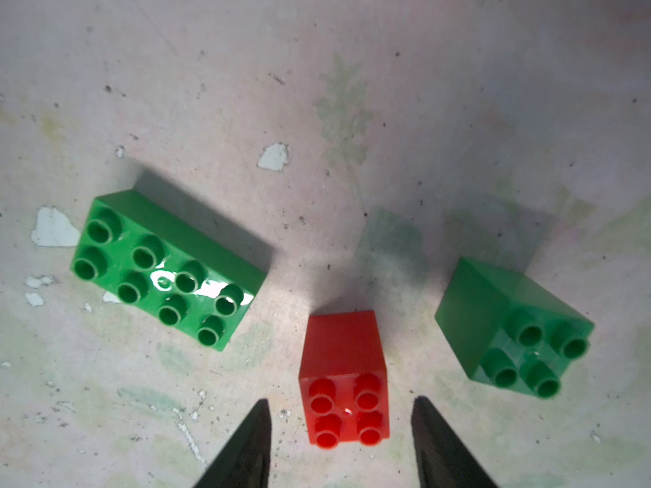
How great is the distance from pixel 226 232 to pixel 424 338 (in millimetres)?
106

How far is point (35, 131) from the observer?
0.113 m

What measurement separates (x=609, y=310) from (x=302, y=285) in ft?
0.491

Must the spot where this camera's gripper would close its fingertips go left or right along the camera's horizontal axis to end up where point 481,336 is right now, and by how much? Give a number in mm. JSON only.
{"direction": "right", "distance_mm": 50}

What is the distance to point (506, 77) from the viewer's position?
10.1 cm

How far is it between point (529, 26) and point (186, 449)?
25.0 cm

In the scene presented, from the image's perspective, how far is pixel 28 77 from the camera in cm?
10.8

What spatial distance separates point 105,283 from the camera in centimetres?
11.1

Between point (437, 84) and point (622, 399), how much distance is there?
188 millimetres

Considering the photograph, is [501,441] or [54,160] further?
[501,441]

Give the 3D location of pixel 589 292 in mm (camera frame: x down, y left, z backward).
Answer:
(22, -126, -125)

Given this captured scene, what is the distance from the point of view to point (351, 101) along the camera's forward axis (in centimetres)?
10.6

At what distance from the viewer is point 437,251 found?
0.122 metres

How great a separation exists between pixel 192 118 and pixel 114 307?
0.093m

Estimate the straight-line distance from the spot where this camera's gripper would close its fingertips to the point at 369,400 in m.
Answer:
0.012

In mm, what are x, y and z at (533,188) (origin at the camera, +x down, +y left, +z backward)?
(-22, -87, -112)

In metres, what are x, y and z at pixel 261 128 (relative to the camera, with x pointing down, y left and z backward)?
(-0.042, 0.024, -0.110)

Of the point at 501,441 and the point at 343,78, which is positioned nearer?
the point at 343,78

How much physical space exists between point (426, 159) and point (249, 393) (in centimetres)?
14.0

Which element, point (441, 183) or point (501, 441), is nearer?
point (441, 183)

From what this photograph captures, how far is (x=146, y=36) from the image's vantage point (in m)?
0.102

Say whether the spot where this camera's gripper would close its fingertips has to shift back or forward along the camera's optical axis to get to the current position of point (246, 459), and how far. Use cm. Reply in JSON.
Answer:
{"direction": "back", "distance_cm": 2.4}

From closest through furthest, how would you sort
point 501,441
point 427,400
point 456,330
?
1. point 427,400
2. point 456,330
3. point 501,441

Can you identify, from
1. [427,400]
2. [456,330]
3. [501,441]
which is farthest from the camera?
[501,441]

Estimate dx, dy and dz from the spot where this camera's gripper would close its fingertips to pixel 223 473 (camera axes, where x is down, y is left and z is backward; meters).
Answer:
(-0.003, 0.029, 0.029)

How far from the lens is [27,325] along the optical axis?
5.50 inches

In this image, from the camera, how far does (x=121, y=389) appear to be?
15.0cm
